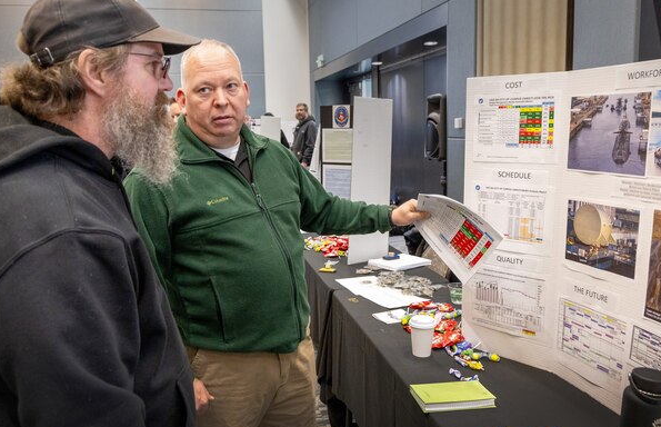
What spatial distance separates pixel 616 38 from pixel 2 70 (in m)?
2.23

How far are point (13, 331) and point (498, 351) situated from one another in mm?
1329

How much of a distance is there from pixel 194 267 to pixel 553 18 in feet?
8.38

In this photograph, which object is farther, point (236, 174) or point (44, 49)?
point (236, 174)

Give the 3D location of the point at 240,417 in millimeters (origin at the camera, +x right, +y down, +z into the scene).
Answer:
(-266, 602, 1473)

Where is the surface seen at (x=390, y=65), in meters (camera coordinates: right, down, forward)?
(0.84, -2.08, 7.00)

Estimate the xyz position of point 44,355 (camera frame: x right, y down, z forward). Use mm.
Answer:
(-378, 187, 660)

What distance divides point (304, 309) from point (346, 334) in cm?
57

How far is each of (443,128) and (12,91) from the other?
11.2 feet

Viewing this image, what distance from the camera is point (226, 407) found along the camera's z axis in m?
1.45

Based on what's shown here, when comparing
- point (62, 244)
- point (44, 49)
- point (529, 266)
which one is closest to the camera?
point (62, 244)

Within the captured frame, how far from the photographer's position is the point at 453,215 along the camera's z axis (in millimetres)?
1525

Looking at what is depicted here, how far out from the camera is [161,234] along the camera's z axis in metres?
1.38

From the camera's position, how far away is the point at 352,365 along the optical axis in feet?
6.60

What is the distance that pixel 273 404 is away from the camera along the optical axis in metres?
1.57

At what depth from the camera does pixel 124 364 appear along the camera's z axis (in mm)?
770

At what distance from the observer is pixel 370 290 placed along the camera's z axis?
87.7 inches

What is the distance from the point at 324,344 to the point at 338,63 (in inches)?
249

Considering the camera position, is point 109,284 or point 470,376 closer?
point 109,284

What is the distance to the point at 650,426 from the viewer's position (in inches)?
35.4

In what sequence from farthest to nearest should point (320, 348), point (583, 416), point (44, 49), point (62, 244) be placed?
1. point (320, 348)
2. point (583, 416)
3. point (44, 49)
4. point (62, 244)

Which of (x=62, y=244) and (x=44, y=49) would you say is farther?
(x=44, y=49)

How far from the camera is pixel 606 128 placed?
4.00 ft
